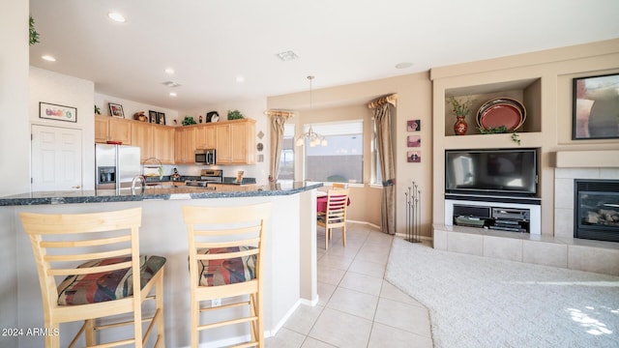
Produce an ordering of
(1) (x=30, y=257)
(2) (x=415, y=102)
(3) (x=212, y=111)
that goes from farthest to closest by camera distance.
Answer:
(3) (x=212, y=111), (2) (x=415, y=102), (1) (x=30, y=257)

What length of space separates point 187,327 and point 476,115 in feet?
16.2

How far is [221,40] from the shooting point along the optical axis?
2775 mm

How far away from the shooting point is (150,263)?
1262 millimetres

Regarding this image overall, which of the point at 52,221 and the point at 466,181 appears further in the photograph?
the point at 466,181

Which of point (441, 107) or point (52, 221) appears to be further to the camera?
point (441, 107)

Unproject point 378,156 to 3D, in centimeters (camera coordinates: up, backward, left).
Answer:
(37, -444, -142)

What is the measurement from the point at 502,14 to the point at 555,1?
16.2 inches

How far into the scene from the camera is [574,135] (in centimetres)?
301

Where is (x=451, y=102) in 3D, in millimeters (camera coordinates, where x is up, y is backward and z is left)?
(1291, -3918, -2573)

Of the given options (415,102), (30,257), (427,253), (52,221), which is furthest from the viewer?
(415,102)

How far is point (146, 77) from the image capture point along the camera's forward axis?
12.8ft

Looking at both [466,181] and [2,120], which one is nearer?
[2,120]

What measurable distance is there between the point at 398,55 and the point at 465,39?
0.81 meters

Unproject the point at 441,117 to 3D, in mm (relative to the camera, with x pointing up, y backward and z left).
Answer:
(946, -3605, -2206)

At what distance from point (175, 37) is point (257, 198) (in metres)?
2.48

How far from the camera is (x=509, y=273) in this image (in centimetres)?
259

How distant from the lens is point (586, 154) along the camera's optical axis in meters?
2.81

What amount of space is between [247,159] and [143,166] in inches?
101

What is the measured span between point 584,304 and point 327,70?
4080mm

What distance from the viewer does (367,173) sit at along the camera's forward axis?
16.1 ft

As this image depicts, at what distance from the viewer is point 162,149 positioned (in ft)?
18.5

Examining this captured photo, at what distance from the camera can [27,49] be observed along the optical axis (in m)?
1.55
